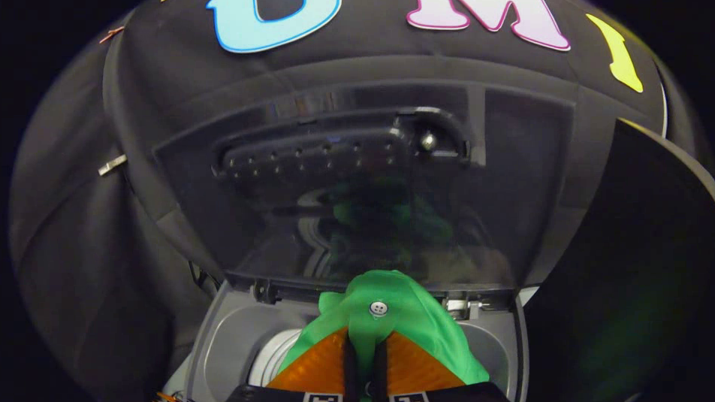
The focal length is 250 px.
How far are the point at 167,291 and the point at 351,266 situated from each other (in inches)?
36.88

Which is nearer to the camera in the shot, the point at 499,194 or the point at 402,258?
the point at 499,194

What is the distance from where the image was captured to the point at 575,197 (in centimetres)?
14.4

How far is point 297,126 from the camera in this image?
0.150m

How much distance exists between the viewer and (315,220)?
19.3 cm

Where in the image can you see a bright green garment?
(382, 309)

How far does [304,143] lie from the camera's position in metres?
0.152

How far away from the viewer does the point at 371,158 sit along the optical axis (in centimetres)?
14.9

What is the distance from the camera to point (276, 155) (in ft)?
0.531

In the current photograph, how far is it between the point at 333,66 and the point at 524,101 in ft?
1.243

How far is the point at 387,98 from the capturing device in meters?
0.138

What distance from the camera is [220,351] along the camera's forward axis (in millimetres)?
219

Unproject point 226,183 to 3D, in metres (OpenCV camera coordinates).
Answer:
(-0.109, -0.019, 0.185)

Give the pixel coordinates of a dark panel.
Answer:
(624, 287)

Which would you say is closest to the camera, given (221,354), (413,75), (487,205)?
(487,205)

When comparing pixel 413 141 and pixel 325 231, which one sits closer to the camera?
pixel 413 141

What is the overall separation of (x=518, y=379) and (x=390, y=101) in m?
0.289

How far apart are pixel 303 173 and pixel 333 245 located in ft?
0.265

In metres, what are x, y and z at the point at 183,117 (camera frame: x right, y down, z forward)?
(-0.436, -0.257, 0.472)
